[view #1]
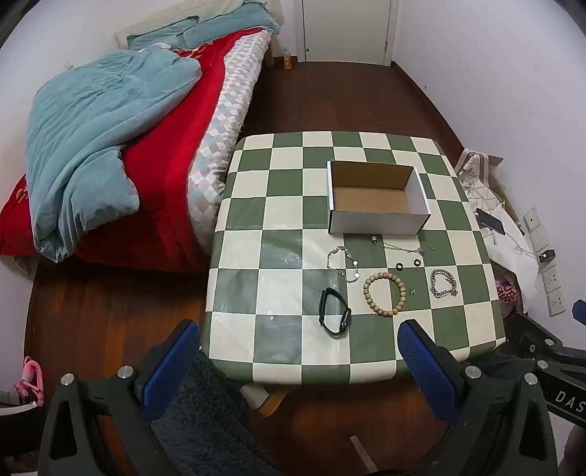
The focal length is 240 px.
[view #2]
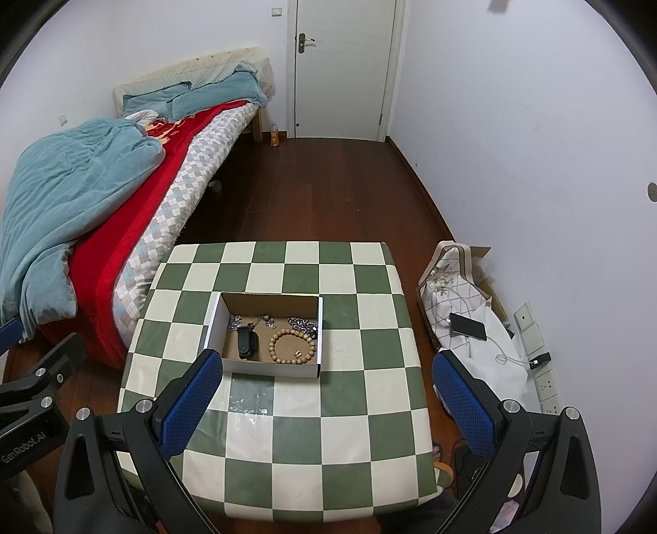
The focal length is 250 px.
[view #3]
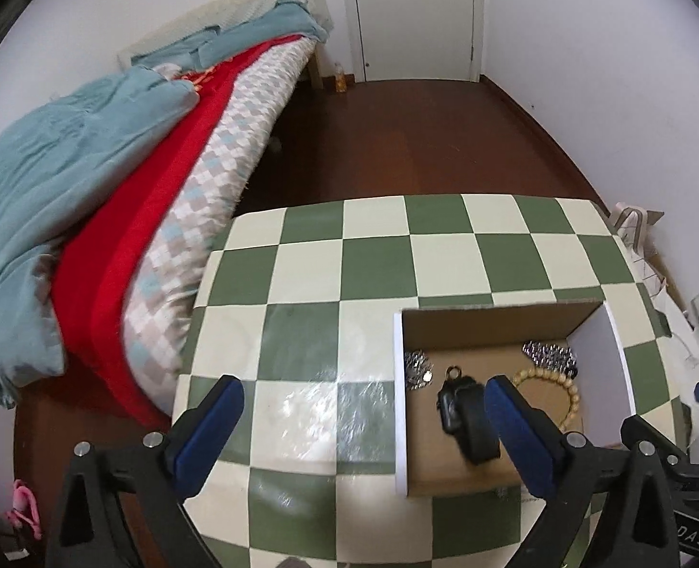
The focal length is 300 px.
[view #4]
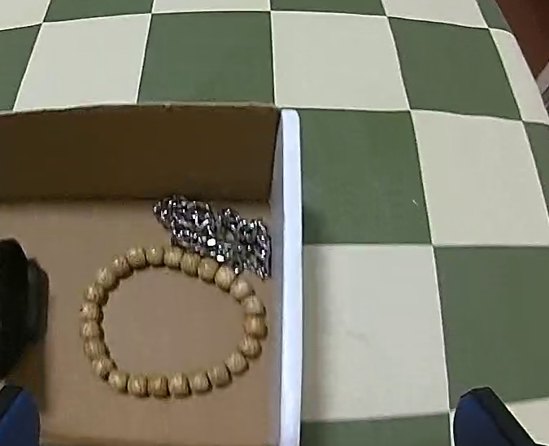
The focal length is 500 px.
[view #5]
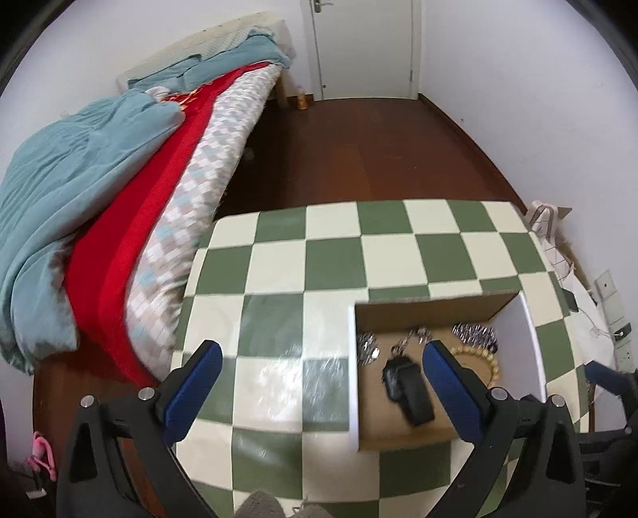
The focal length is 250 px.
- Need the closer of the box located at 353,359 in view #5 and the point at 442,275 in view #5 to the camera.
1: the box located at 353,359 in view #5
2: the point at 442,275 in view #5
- 1
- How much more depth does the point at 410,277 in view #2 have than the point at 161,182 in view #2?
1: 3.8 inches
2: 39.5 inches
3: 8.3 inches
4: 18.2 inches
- 4
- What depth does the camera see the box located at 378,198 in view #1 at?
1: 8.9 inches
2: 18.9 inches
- 2
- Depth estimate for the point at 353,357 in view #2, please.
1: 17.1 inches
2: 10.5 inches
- 1
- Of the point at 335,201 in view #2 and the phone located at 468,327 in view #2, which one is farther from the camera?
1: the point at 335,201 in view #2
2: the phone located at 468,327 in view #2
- 1
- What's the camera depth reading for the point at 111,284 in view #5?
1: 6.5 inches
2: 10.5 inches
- 2
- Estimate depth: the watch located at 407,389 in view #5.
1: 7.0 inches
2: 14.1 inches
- 1
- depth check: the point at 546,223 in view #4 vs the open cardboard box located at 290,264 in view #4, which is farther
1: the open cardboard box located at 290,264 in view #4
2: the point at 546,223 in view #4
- 2
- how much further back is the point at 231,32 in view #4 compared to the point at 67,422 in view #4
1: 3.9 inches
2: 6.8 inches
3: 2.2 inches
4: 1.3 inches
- 1
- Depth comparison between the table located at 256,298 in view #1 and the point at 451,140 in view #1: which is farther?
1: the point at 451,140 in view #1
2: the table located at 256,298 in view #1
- 1
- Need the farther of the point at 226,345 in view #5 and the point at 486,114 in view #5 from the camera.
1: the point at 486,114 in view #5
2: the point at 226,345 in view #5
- 1
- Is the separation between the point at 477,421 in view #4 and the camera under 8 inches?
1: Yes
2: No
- 1
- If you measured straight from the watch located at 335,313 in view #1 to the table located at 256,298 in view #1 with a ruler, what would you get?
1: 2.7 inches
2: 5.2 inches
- 2
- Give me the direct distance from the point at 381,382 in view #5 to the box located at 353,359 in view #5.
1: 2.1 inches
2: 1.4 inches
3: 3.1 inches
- 3
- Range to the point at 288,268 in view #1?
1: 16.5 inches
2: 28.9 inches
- 1
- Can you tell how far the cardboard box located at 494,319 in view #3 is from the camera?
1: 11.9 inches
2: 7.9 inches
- 2
